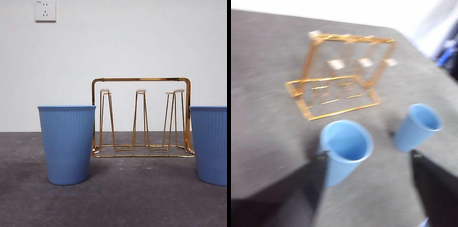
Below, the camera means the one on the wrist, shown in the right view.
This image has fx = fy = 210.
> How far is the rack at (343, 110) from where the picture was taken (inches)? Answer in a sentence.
From the viewpoint of this photo, the rack at (343, 110) is 21.5 inches away.
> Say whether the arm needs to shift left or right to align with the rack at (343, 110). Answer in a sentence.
The rack at (343, 110) is positioned to the gripper's left.
